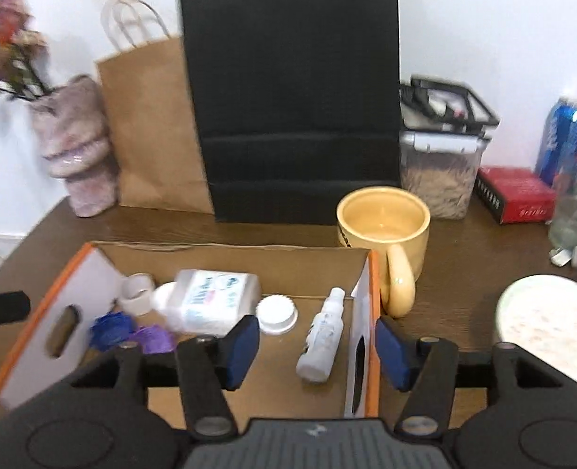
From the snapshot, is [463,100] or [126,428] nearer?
[126,428]

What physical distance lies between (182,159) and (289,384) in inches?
14.02

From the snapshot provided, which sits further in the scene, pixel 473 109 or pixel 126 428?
pixel 473 109

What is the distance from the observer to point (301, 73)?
363 millimetres

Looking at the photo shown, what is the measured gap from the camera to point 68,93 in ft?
1.48

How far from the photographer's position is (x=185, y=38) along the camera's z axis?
1.202 feet

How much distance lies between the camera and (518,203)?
0.40m

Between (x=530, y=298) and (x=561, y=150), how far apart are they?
29.3cm

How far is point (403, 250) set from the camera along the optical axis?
313mm

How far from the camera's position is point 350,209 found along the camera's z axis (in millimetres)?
374

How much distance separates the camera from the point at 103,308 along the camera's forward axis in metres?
0.38

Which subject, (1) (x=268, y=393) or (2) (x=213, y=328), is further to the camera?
(2) (x=213, y=328)

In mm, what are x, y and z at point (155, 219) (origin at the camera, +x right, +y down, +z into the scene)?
(-215, -25, 540)

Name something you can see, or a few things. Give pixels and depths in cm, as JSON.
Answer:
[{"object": "white flat bottle", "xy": [208, 301], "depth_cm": 32.3}, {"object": "small white spray bottle", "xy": [323, 335], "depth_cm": 29.6}, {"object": "yellow mug", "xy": [386, 230], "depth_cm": 38.7}, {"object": "open cardboard box", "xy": [233, 251], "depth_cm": 34.8}, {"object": "round white container", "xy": [558, 332], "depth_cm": 21.9}, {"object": "black bag", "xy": [294, 88], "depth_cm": 37.5}]

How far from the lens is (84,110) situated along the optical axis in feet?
1.60

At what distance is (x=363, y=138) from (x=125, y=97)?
376mm

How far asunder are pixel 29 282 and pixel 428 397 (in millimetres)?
599

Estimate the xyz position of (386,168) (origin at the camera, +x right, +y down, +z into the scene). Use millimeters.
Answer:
(118, -80, 408)
